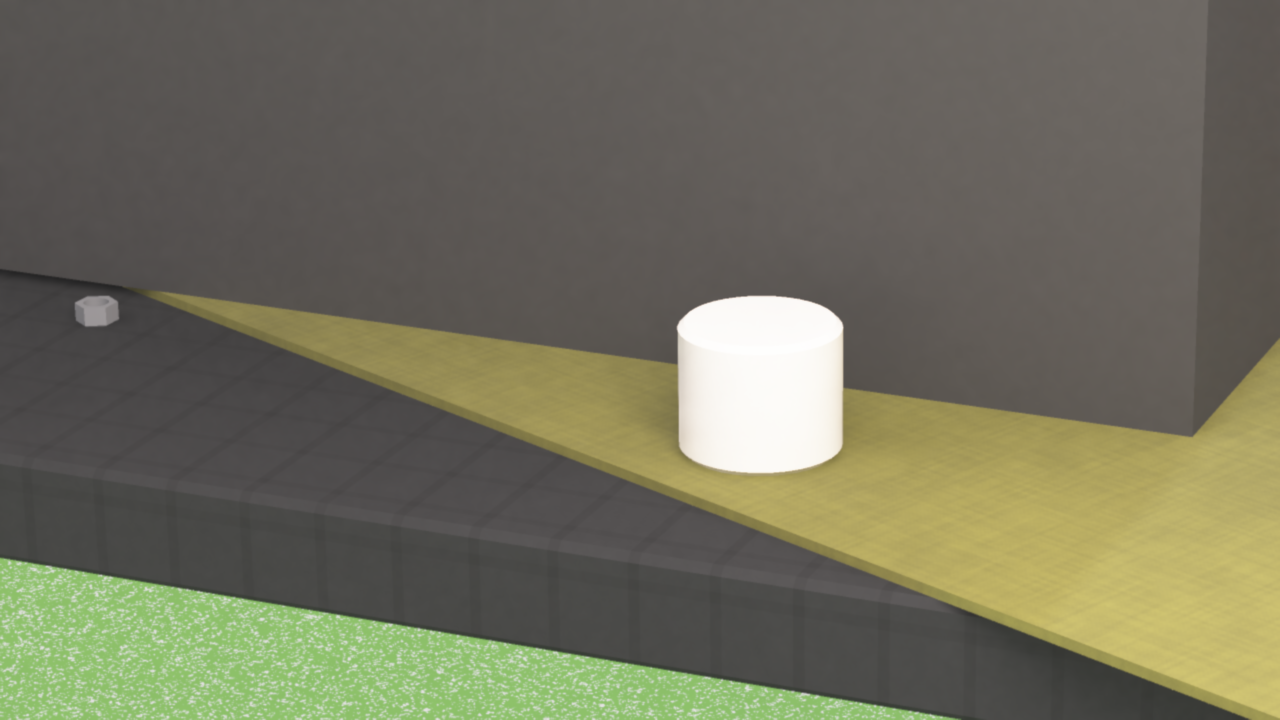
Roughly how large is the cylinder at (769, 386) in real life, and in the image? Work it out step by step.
Real size ≈ 3.8 cm
Opposite edges: (678, 386), (842, 386)
Size in the image = 842 - 678 = 164 px
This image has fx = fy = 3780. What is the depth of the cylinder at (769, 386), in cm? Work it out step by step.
Distance from the camera = focal length * real size / size in the image = 3780 * 3.8 / 164 = 87.6 cm
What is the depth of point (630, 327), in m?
0.940
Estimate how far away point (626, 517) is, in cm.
85.1
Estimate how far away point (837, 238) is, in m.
0.908
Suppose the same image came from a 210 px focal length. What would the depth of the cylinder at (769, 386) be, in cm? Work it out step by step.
Distance from the camera = focal length * real size / size in the image = 210 * 3.8 / 164 = 4.9 cm
